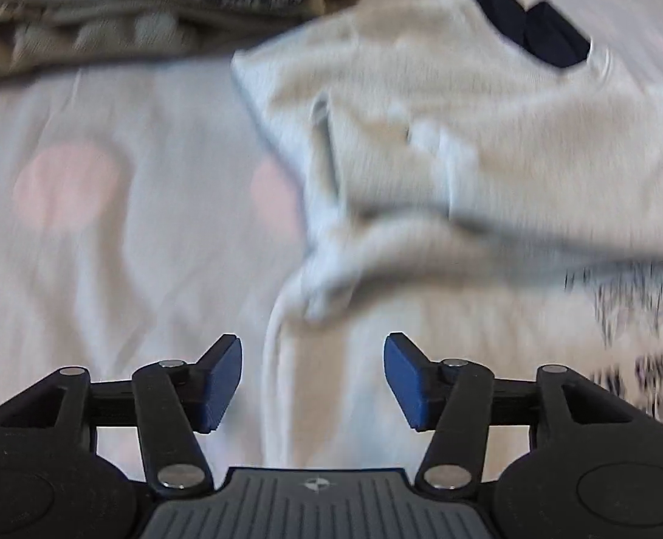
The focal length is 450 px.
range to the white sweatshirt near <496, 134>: 25.0 centimeters
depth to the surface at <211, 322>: 19.7 centimeters
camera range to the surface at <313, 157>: 22.5 centimeters
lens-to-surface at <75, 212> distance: 21.1 centimeters
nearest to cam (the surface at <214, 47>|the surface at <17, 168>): The surface at <17, 168>
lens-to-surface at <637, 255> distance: 24.2 centimeters
